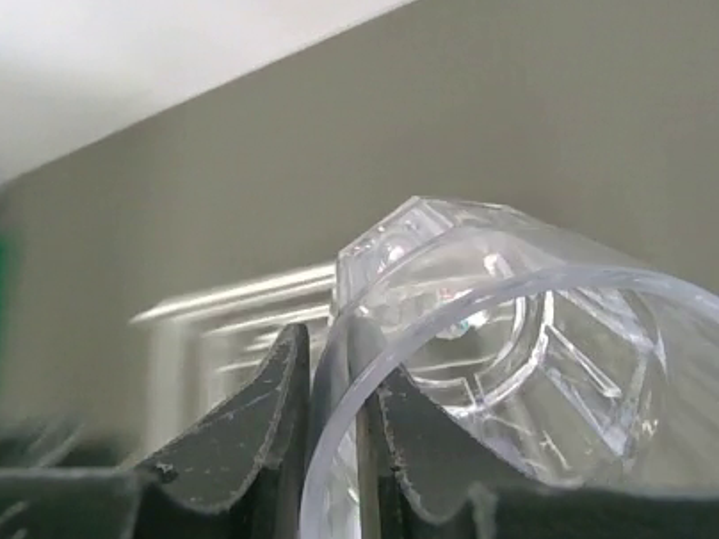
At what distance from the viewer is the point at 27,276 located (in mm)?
803

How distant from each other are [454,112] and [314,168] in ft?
0.455

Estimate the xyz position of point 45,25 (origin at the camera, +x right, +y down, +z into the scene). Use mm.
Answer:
(-294, -228, 638)

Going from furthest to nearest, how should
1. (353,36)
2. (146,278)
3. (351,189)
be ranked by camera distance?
(146,278), (353,36), (351,189)

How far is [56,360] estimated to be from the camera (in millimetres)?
740

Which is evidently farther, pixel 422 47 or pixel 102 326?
pixel 102 326

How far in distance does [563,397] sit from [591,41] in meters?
0.425

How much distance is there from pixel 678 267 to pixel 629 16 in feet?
0.656

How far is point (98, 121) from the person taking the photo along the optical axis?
0.792m

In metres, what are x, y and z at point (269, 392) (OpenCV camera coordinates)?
(-0.013, 0.018, 0.104)

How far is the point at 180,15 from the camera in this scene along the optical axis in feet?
2.106

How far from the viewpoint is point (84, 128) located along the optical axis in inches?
31.53

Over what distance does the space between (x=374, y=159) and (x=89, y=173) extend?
37.7 cm

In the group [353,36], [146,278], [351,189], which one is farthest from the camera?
[146,278]

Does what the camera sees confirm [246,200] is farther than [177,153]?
No

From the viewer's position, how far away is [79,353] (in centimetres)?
72.5

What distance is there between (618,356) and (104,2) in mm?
594

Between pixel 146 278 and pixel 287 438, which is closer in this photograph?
pixel 287 438

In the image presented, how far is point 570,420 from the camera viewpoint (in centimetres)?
17.9

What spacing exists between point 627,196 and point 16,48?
576 mm

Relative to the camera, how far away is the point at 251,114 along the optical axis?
27.14 inches

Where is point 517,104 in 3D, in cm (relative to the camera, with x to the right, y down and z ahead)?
(12.5, -13.1, 54.9)

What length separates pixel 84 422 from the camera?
0.693m
